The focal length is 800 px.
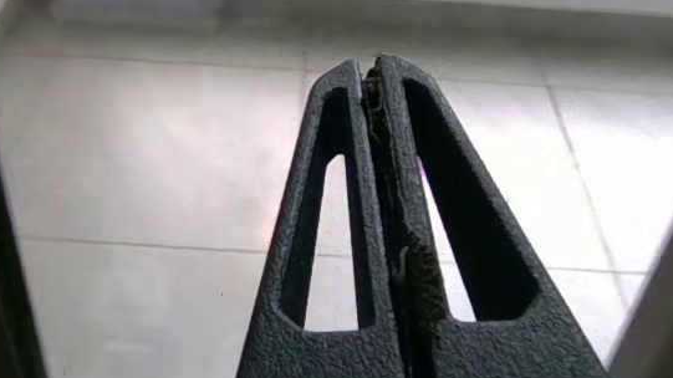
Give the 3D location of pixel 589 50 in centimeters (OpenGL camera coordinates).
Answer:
(61.7, 34.5, -197.4)

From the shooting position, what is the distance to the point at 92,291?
4.492 feet

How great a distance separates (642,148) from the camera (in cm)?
177.4

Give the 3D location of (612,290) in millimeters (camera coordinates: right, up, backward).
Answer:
(505, -180, -1522)

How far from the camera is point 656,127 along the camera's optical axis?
1.818 m

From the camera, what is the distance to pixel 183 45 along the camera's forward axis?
185.4 centimetres

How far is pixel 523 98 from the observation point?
184.0cm

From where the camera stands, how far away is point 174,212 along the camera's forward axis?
1.513 meters

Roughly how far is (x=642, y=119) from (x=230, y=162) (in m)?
0.931

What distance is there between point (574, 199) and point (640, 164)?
20.3 centimetres

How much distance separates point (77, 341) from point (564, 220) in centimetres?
93.6

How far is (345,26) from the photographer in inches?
76.48

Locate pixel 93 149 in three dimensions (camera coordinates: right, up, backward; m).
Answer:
(-0.484, 0.082, -1.596)

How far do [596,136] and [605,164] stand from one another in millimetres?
87

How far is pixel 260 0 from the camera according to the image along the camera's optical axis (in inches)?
76.92

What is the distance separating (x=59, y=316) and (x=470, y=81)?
40.94 inches

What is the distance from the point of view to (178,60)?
5.955 feet
